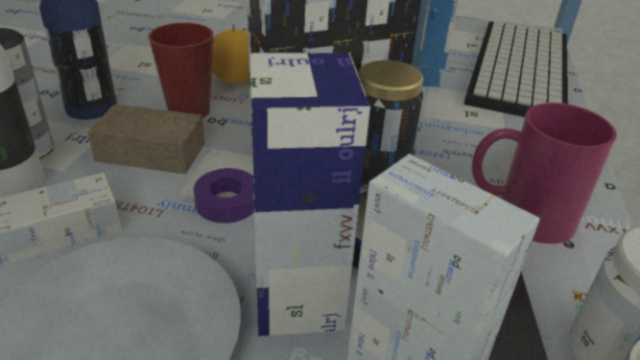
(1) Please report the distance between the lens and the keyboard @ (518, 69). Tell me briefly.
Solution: The depth is 786 mm.
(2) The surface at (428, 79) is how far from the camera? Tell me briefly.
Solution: 760 mm or so.
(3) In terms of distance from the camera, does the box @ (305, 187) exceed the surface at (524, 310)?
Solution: no
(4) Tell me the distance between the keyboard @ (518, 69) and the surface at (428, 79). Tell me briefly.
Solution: Roughly 140 mm in a straight line.
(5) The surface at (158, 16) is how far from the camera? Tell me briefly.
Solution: 928 mm, roughly.
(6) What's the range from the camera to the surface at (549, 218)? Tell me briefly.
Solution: Somewhere near 503 mm.
